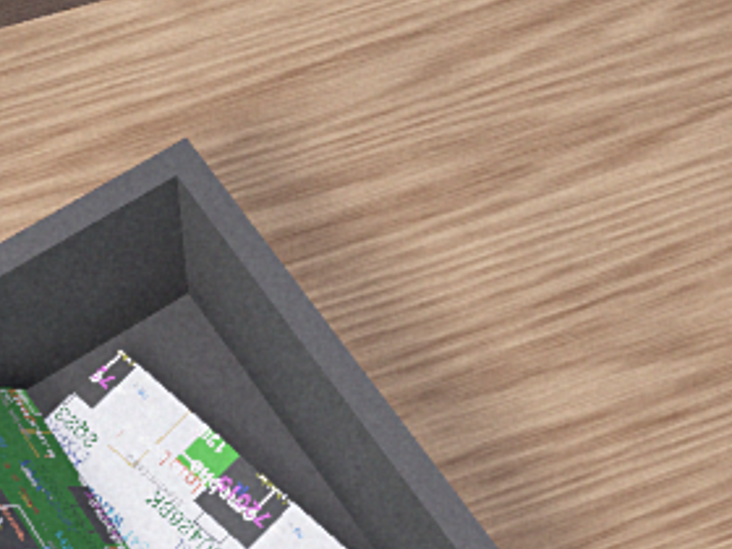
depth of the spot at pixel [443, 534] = 678 mm.
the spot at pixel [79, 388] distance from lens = 796 mm.
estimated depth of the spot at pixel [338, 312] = 849 mm.
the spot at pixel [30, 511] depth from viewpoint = 710 mm.
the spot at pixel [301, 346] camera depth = 712 mm.
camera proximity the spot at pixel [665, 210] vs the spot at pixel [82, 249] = The spot at pixel [82, 249].
